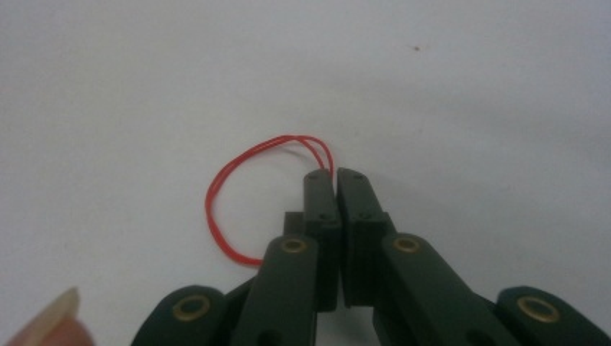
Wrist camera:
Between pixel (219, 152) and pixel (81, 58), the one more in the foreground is pixel (219, 152).
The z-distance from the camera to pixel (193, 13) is 174 millimetres.
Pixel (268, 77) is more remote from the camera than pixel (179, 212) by 24 millimetres.
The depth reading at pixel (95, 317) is 113 millimetres.
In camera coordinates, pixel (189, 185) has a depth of 131 millimetres.
